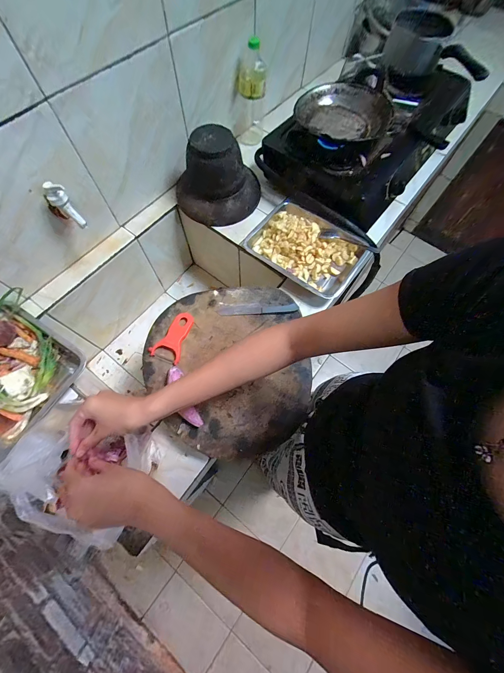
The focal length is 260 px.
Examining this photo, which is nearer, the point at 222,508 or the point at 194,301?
the point at 194,301

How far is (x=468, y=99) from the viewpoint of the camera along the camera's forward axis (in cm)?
86.7

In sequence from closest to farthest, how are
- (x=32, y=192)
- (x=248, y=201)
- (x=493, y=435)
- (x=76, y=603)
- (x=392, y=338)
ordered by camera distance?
1. (x=392, y=338)
2. (x=493, y=435)
3. (x=32, y=192)
4. (x=248, y=201)
5. (x=76, y=603)

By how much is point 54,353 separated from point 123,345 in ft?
1.043

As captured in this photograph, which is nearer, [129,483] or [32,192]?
[129,483]

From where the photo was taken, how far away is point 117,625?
925 millimetres

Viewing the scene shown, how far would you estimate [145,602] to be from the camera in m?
1.048

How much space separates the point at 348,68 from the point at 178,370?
0.970 m

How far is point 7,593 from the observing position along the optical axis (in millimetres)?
773

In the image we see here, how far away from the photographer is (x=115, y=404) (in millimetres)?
344

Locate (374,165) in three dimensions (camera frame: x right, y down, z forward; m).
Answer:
(0.326, -0.453, 0.702)

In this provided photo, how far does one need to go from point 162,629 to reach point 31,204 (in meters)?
1.480

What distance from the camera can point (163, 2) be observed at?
0.511m

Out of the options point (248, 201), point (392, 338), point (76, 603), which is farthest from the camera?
point (76, 603)

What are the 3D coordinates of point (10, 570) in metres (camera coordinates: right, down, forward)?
(-0.757, 0.733, 0.828)

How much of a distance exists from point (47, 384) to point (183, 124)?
0.725m

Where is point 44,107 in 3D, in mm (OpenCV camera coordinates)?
(-369, -407, 470)

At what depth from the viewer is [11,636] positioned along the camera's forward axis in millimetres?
694

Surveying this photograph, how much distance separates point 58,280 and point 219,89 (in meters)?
0.658

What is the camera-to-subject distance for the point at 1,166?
0.475 metres

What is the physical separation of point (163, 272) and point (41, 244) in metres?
0.349

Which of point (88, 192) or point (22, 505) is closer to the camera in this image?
point (22, 505)

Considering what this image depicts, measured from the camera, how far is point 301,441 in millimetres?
492
